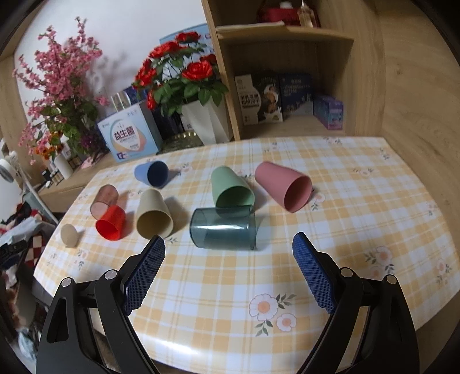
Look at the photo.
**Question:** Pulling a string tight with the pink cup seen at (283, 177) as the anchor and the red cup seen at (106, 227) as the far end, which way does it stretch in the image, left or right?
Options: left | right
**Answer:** left

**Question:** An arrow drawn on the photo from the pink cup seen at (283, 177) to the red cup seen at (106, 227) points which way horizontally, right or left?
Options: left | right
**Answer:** left

